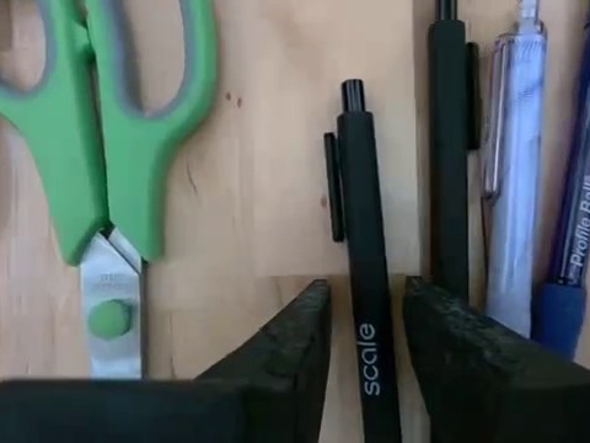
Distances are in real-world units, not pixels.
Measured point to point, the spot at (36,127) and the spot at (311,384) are 9.1cm apart.
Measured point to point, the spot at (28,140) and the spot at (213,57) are 5.0cm apart.
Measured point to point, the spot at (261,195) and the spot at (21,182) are 6.2cm apart.
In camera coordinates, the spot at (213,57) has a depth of 10.0cm.
